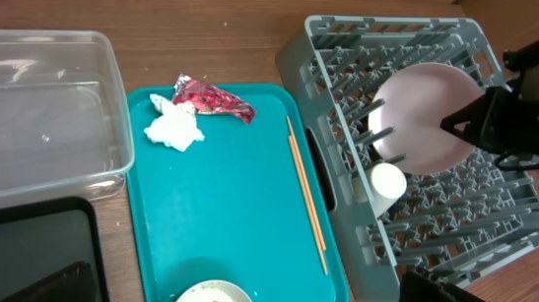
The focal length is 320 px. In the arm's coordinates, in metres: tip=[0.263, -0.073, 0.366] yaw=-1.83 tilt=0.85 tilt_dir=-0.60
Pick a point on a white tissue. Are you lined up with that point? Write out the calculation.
White tissue: at (172, 130)
Spot straight below the gripper: (145, 275)
Offset right in the picture ≈ 0.015 m
Offset up in the picture ≈ 0.203 m
Picture right, in the arm's axes = (cos(yaw), sin(yaw)) = (cos(-1.83), sin(-1.83)) = (-0.256, -0.967)
Picture up, in the arm's axes = (-sin(yaw), cos(yaw)) = (0.967, -0.256)
Move = offset right × picture right + offset up × picture up = 0.015 × (-0.256, -0.967) + 0.203 × (0.967, -0.256) = (0.192, -0.066) m
Target = tip + move = (0.263, -0.073) + (0.192, -0.066) = (0.455, -0.139) m
Distance to move = √(0.192² + (-0.066)²) = 0.203 m
Lined up (within 0.02 m)? 0.203 ≥ 0.02, so no
